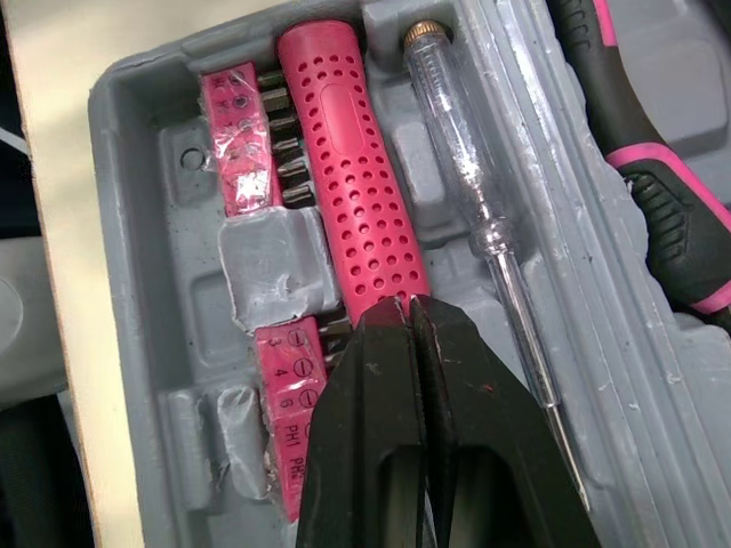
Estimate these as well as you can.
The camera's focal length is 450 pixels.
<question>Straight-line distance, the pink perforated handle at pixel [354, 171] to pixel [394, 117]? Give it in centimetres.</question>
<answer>The distance is about 2.7 cm.</answer>
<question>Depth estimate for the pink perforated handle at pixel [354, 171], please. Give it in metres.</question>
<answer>0.117 m or so.</answer>
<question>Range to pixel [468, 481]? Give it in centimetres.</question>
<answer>About 6.0 cm from the camera.</answer>
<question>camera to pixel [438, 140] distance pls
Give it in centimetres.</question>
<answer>12.3 cm, roughly.</answer>
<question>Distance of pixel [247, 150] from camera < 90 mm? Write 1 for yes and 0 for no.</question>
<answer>0</answer>
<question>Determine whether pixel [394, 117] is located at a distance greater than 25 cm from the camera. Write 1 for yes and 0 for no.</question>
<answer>0</answer>
